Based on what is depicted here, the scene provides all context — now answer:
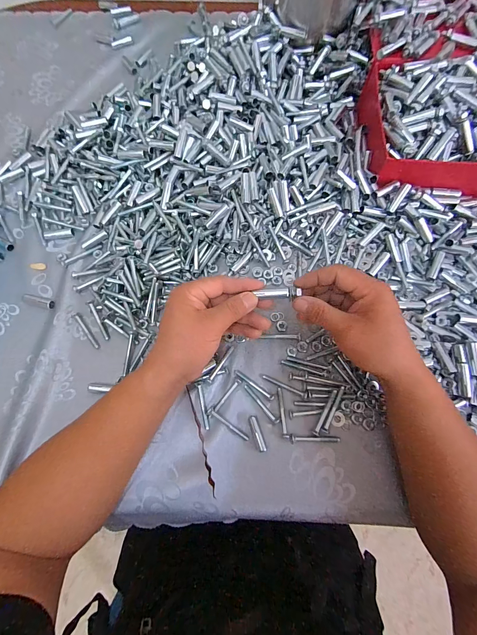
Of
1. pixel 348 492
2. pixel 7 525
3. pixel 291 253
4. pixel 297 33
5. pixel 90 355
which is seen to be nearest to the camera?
pixel 7 525

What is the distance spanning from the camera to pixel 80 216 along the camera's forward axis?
42.9cm

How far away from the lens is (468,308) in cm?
37.8

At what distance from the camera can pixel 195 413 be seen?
0.347m

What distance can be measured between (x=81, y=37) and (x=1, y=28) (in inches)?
6.54

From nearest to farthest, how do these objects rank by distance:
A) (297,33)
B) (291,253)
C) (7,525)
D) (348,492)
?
(7,525), (348,492), (291,253), (297,33)

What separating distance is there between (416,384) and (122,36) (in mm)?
755

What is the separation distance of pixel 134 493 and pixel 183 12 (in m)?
0.821

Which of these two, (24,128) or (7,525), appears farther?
(24,128)

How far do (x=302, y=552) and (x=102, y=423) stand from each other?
382 millimetres

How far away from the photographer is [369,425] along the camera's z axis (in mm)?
343

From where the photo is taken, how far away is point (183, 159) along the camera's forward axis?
43.2cm

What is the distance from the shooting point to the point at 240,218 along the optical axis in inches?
15.58

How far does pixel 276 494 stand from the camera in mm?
325

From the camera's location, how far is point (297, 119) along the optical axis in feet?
1.512

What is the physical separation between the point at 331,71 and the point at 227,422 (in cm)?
56.2

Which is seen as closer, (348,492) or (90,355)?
(348,492)

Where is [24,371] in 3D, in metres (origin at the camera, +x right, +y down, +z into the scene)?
(-0.265, 0.067, 0.365)

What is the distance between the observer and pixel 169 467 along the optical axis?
329mm

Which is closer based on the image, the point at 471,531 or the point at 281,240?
the point at 471,531

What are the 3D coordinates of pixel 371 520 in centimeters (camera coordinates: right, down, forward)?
(14.3, 21.9, 31.7)

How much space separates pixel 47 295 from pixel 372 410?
0.441 meters

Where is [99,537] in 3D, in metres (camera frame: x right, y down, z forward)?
(-0.454, 0.717, 0.962)
